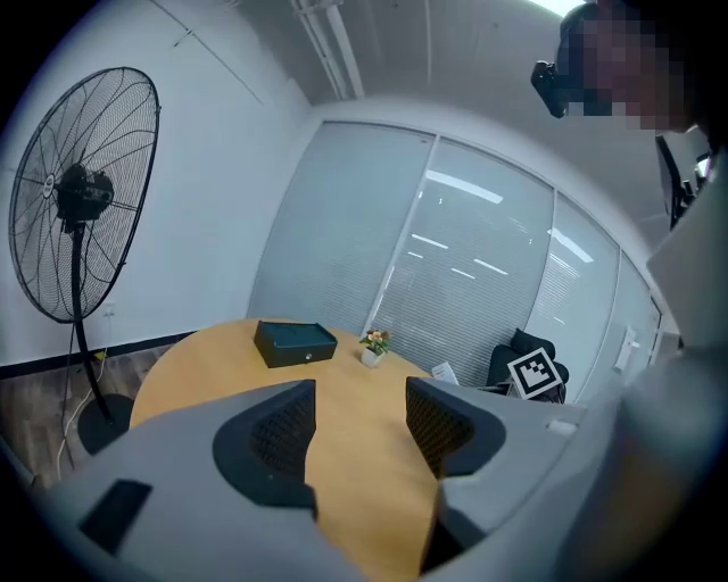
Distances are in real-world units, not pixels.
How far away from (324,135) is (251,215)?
103.9cm

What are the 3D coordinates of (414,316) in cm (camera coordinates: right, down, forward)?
(36.0, 17.3, 117.8)

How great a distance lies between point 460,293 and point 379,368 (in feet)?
2.65

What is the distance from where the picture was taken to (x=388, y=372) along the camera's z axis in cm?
67.9

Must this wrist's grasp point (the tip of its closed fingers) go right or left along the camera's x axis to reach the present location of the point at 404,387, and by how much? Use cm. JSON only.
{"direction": "right", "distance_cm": 14.8}

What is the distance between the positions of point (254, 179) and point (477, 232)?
185.8cm

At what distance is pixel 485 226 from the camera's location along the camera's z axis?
3.485 ft

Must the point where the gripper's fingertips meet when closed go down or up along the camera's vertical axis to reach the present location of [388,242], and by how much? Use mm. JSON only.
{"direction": "up", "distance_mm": 413}

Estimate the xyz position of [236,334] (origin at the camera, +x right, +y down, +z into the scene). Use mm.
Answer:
(-434, 146, 500)

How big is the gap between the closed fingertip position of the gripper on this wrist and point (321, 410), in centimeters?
36.1

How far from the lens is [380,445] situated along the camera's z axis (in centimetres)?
31.0

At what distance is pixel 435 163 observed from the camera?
111.9cm

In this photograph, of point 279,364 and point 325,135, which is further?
point 325,135

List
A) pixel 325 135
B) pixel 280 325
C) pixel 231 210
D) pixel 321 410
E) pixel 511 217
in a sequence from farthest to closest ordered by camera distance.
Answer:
pixel 325 135
pixel 231 210
pixel 511 217
pixel 280 325
pixel 321 410

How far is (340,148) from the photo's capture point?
1.28m

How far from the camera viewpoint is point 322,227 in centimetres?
131.8

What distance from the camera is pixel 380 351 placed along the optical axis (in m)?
0.66

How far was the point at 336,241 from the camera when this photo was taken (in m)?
1.29

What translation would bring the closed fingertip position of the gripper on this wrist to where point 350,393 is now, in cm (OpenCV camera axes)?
(-4.5, 24.9, 35.6)

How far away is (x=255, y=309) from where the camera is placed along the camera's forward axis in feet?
4.86

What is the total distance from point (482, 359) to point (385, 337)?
36.30 inches

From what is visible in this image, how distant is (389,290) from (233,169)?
1567 millimetres

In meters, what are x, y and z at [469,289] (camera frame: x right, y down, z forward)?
(0.742, -0.020, 1.098)

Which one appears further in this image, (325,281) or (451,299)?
(325,281)

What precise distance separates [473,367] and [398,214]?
4.149ft

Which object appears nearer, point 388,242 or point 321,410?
point 321,410

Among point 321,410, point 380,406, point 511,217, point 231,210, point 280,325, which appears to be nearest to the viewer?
point 321,410
